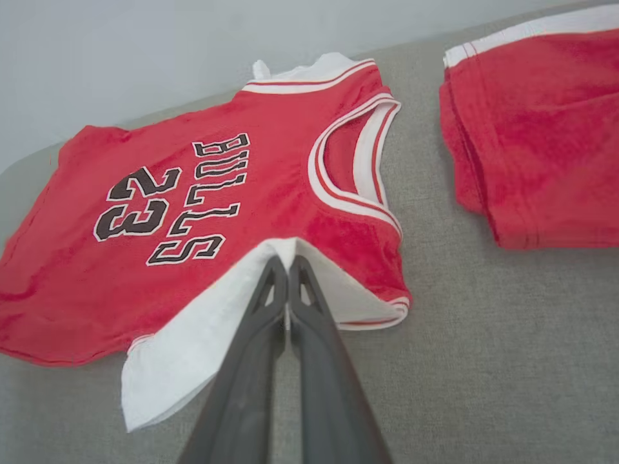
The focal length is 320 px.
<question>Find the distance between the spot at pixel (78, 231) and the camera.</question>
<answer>30.0 cm.</answer>
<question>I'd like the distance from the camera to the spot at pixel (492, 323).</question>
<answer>17.3 cm.</answer>
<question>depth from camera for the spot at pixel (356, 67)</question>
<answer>32.2 cm.</answer>
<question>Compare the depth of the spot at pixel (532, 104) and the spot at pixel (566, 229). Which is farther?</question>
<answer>The spot at pixel (532, 104).</answer>
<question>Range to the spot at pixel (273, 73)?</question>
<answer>55.5 cm.</answer>
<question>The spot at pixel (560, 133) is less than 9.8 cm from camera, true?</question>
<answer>No.</answer>
